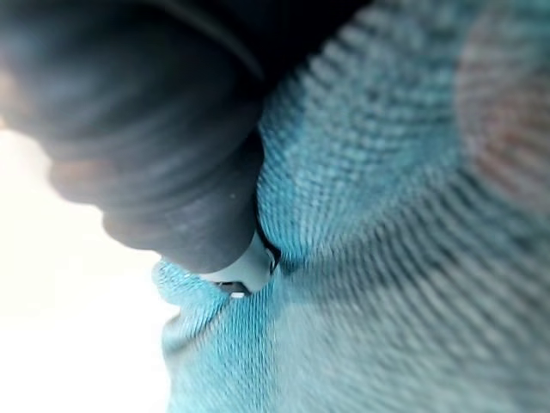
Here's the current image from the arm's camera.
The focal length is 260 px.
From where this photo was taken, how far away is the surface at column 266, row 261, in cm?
That's 11.3 centimetres.

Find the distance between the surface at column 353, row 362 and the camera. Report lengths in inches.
Maybe 4.0 inches.

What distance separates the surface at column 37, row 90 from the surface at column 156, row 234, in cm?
4.8 centimetres or so.

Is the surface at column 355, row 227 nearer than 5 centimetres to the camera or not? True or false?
False.

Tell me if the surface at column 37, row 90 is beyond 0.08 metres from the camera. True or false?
False.

